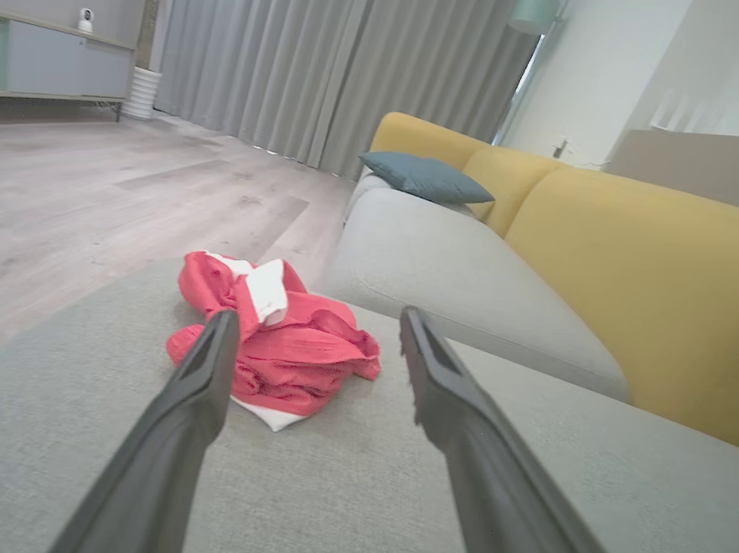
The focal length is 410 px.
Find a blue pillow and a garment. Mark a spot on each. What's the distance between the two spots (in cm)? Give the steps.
Blue pillow: at (426, 178), depth: about 172.5 cm
Garment: at (303, 345), depth: about 30.3 cm
Difference in the image plane: about 68.6 cm
Depth difference = 172.5 - 30.3 = 142.2 cm
Distance = sqrt(difference in the image plane^2 + depth difference^2) = sqrt(68.6^2 + 142.2^2) = 157.9 cm
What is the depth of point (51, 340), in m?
0.319
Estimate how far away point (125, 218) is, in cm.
143.0
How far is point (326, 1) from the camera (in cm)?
331.4
